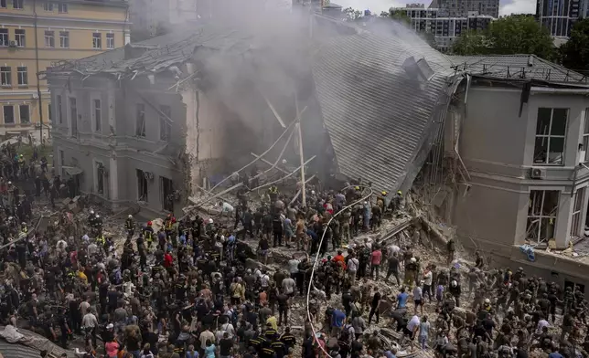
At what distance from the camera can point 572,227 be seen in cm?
2266

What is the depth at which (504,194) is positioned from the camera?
21766mm

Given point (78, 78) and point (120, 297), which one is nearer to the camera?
point (120, 297)

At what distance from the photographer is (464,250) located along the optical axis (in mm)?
21578

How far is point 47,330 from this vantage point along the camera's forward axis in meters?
14.4

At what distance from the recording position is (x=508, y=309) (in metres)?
16.3

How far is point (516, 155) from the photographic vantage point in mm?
21297

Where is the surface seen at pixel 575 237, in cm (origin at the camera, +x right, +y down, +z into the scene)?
(1076, 226, 2264)

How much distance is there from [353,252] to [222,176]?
34.2ft

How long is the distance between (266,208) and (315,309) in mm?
4883

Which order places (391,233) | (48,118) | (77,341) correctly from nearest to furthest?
(77,341) → (391,233) → (48,118)

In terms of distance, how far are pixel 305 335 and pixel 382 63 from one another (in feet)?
51.4

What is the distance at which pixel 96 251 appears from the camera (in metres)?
18.4

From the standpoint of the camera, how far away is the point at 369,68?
84.1 feet

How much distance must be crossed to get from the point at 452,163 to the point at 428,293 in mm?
7739

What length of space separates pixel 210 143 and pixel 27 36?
2473 cm

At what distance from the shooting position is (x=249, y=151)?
26.2m

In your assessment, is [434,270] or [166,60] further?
[166,60]

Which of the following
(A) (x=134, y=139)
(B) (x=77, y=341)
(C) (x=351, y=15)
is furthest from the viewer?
(C) (x=351, y=15)

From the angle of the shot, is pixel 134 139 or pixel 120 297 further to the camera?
pixel 134 139

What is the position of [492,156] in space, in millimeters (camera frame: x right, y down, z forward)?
(7347, -831, 21953)

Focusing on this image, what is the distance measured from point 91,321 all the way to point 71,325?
1.20 m

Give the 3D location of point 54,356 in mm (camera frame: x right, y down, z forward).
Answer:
(-5516, 4087, 13594)
